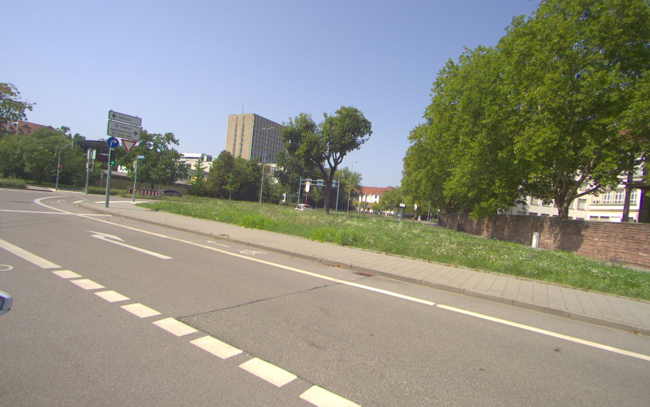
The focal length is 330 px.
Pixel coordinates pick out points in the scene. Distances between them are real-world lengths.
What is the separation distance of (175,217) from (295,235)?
7228mm

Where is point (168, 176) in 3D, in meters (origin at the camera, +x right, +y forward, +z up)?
(-25.62, 54.19, 5.70)

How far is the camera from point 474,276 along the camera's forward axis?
9.45 m

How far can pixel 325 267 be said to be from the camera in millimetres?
9153

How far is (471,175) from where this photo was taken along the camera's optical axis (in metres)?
26.4

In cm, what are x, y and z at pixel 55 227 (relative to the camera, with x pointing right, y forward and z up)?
(-828, 1022, -44)

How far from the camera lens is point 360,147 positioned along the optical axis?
106 feet

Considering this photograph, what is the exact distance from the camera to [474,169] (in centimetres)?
2633

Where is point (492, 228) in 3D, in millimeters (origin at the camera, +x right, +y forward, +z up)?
(16463, 33066, -1537)

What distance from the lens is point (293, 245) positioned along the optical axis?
12.0m

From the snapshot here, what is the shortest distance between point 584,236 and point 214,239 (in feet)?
73.4

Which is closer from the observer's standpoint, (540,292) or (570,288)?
(540,292)

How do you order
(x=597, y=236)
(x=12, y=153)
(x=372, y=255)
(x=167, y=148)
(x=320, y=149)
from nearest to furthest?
(x=372, y=255)
(x=597, y=236)
(x=320, y=149)
(x=12, y=153)
(x=167, y=148)

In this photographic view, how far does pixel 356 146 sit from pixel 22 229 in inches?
1035

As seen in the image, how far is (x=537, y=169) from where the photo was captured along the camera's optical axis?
21061mm

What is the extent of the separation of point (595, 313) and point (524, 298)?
1.26 metres

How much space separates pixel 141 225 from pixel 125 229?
1.94 metres

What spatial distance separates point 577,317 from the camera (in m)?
6.65

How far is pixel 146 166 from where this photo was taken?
56370mm

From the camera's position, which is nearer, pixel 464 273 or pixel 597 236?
pixel 464 273

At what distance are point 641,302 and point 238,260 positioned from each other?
32.8 feet

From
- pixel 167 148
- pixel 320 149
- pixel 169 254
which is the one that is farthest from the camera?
pixel 167 148

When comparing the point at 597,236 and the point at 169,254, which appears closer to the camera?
the point at 169,254
